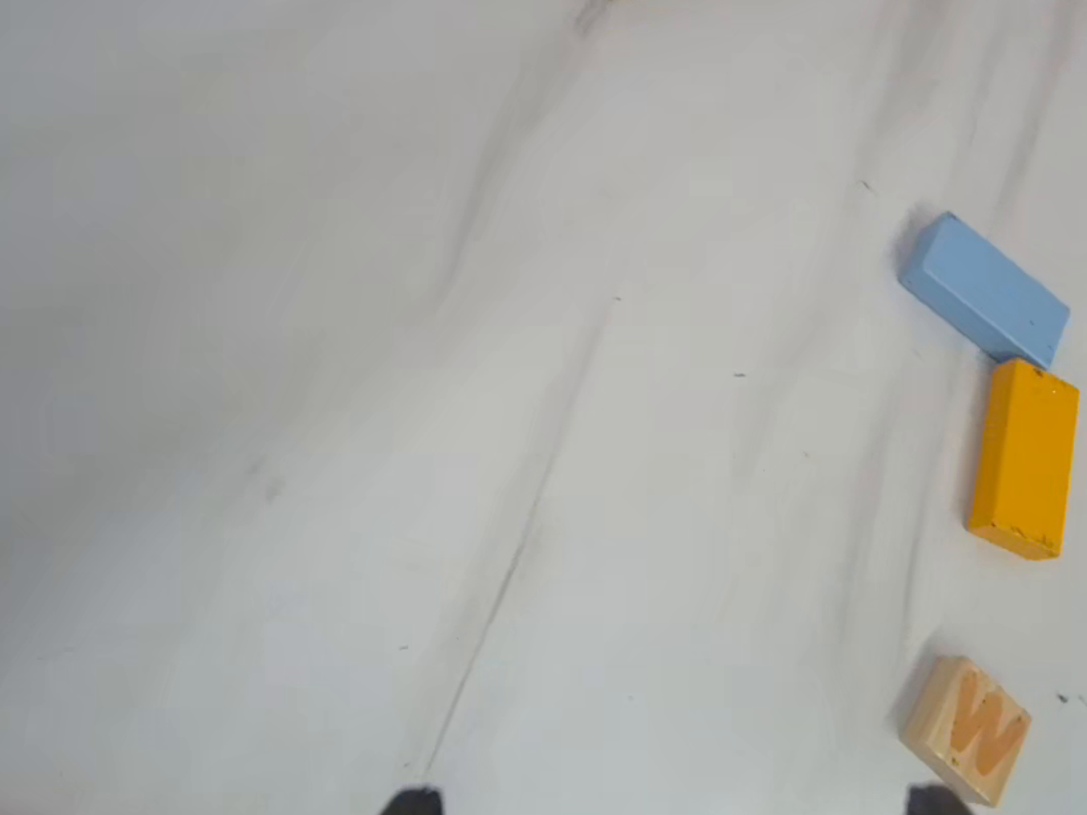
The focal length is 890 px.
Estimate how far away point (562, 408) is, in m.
0.273
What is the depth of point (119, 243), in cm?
24.3
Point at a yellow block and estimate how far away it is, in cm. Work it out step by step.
Pixel: (1029, 432)
Edge pixels: (1011, 551), (1043, 371)
Apparent size = √((1043 − 1011)² + (551 − 371)²) = 183 px
Real size ≈ 6.2 cm
Distance = focal length × real size ÷ apparent size = 890 × 6.2 ÷ 183 = 30.2 cm
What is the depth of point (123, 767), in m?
0.211
